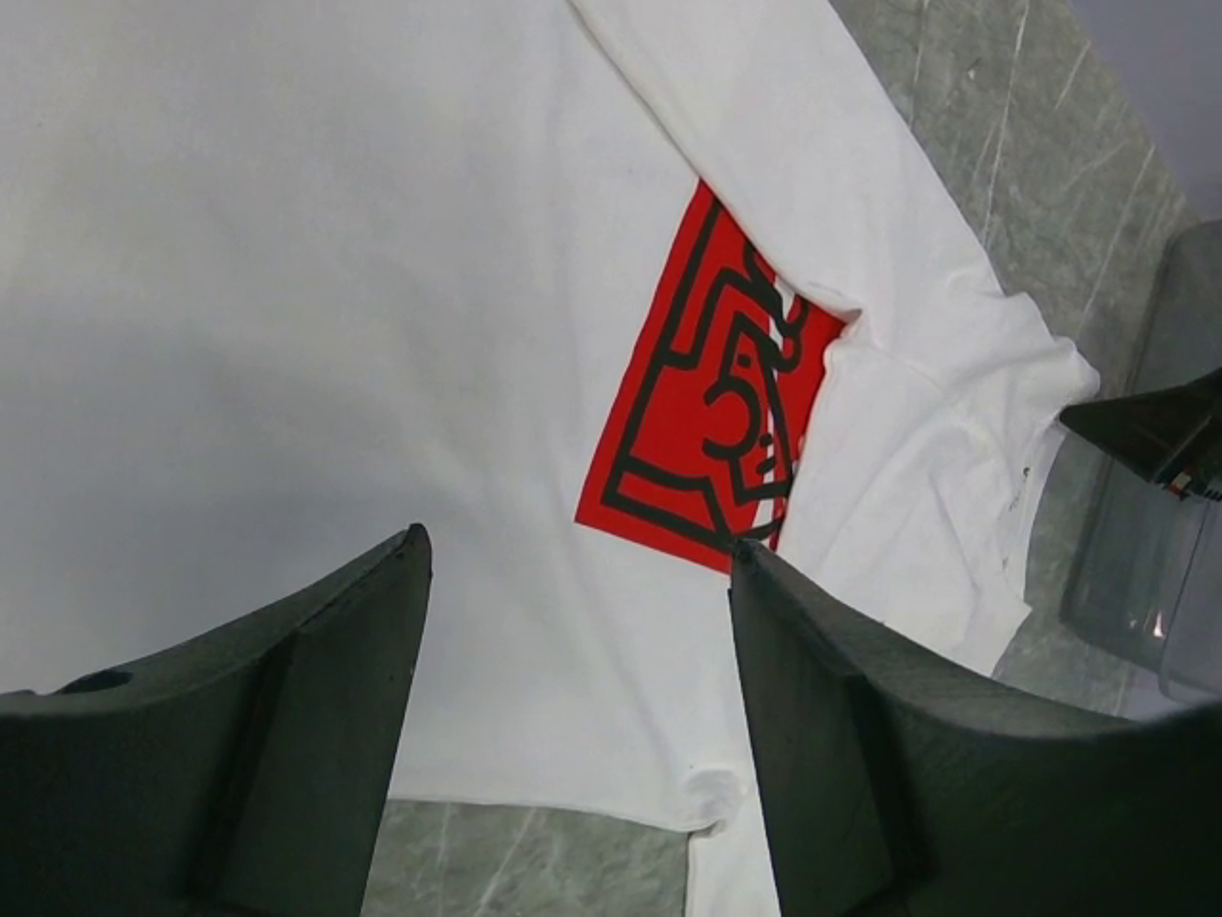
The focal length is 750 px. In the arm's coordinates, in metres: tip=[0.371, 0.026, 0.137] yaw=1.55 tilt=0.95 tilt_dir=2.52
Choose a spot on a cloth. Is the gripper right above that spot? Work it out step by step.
Cloth: pixel (354, 272)
Spot straight below the gripper: (362, 472)
Offset right in the image ≈ -0.002 m
Offset up in the image ≈ 0.064 m
Image right, in the arm's axes = (cos(yaw), sin(yaw)) = (cos(1.55), sin(1.55)) = (0.021, 1.000)
Image up, in the arm's axes = (-sin(yaw), cos(yaw)) = (-1.000, 0.021)
Move = offset right × image right + offset up × image up = -0.002 × (0.021, 1.000) + 0.064 × (-1.000, 0.021) = (-0.064, -0.001) m
Goal = tip + move = (0.371, 0.026) + (-0.064, -0.001) = (0.307, 0.025) m
Distance to move = √((-0.064)² + (-0.001)²) = 0.064 m
Lined up (within 0.02 m)? 0.064 ≥ 0.02, so no
